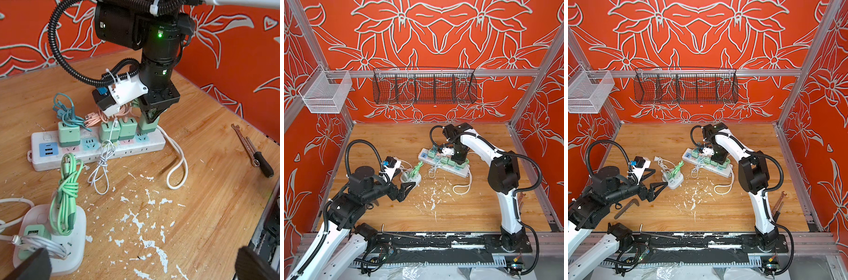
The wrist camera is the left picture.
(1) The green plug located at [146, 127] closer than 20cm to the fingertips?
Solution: Nope
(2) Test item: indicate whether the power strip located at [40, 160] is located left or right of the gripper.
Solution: The power strip located at [40, 160] is positioned to the gripper's left.
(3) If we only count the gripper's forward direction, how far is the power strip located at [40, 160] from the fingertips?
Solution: To be level with the power strip located at [40, 160], the gripper must still advance 26.9cm.
